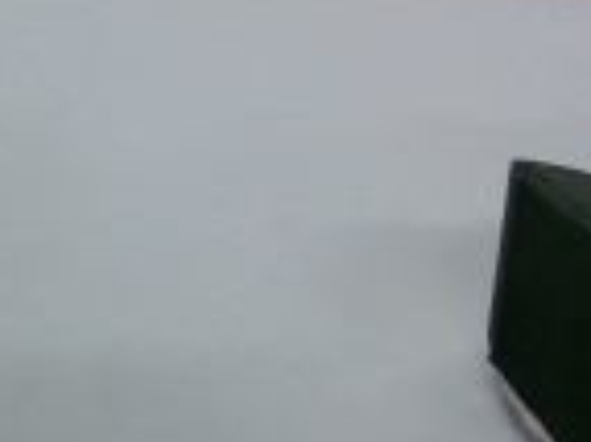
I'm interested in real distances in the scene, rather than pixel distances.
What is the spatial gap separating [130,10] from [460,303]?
0.588ft

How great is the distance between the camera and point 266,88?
344 millimetres

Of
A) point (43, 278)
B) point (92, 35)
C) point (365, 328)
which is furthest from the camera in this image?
point (92, 35)

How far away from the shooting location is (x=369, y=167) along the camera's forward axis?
1.060 feet

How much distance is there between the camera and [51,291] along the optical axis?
24.2 centimetres

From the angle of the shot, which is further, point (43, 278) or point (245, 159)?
point (245, 159)

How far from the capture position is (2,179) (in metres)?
0.270

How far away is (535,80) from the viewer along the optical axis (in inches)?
15.77

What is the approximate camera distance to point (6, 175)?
271 millimetres

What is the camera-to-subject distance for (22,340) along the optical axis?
0.228 m

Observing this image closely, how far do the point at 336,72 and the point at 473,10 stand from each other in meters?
0.107

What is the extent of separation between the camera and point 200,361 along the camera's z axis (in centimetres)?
24.0

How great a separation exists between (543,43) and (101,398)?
0.951 ft

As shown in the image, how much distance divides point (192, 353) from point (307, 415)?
33 mm

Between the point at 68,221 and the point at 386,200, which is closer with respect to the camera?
the point at 68,221

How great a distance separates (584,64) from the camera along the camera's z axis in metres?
0.423

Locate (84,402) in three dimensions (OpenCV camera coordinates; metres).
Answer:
(-0.052, 0.045, 0.219)

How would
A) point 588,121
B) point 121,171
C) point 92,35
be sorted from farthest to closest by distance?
1. point 588,121
2. point 92,35
3. point 121,171

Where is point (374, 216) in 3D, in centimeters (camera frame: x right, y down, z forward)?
(2.4, -0.2, 30.4)

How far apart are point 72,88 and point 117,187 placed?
0.054 meters

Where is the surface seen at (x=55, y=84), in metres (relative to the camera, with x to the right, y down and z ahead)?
(-0.086, -0.049, 0.313)

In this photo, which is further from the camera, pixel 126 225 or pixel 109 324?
pixel 126 225

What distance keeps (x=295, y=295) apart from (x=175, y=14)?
0.156 meters
